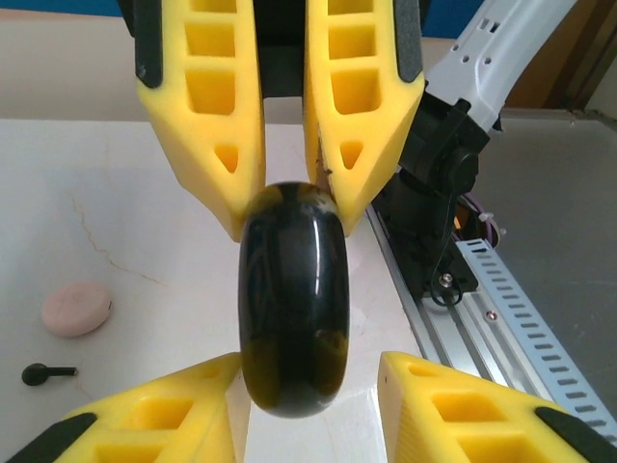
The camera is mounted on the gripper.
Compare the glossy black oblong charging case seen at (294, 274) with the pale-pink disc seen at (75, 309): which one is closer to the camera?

the glossy black oblong charging case

